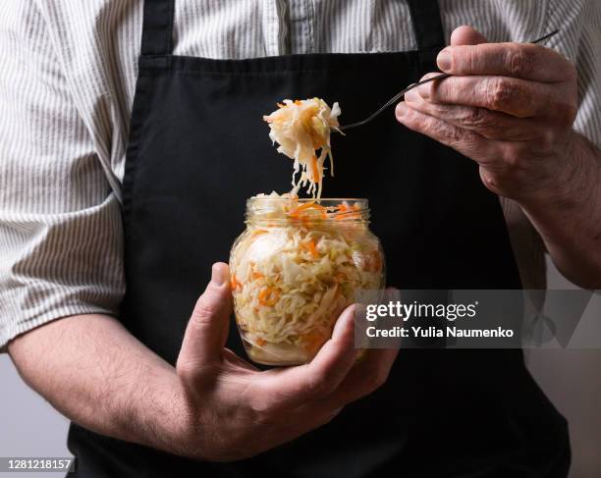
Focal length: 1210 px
Judging from the image, how far is the jar of sauerkraut seen at column 300, row 272 from the metal fork seen at column 418, row 84 (cm)? Reply in plain English.
Approximately 15 cm.
Judging from the image, how far is point column 183, row 19 from point column 378, row 312 (cm)? Reply in plain English.
Approximately 34 cm.
Judging from the image, how far is point column 375, row 46 from point column 249, row 88 (cm)? Reply in plain English.
Approximately 11 cm.
Compute the depth of the metal fork in camera coordinates. Use cm. Reply in plain English.
Approximately 81 cm.
Need to know if the jar of sauerkraut seen at column 300, row 272 is further from the camera than point column 183, row 19. Yes or no?
no
For this image, determine the depth of point column 378, row 312. Use cm. Reply in plain English.
80 cm.
Tell me the distance from the viewpoint to point column 375, row 46. Use cm. Reply in plain English.
It's roughly 99 cm from the lens.
Can you tell how far point column 249, row 88 is from the camera (cm)? Reply in plain English.
The camera is 97 cm from point column 249, row 88.
